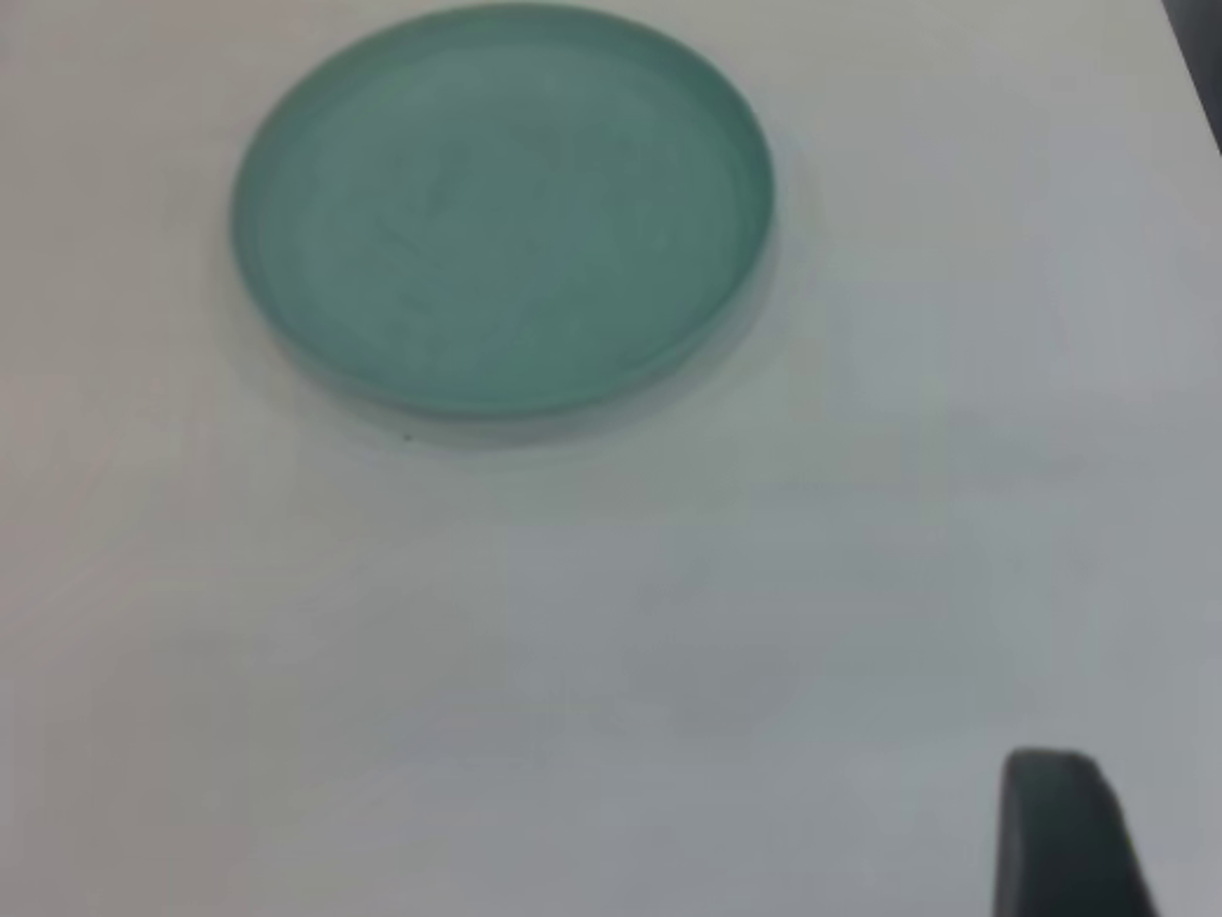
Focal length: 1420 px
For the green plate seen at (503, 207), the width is 20.5 centimeters.
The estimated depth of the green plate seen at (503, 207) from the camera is 56.1 centimeters.
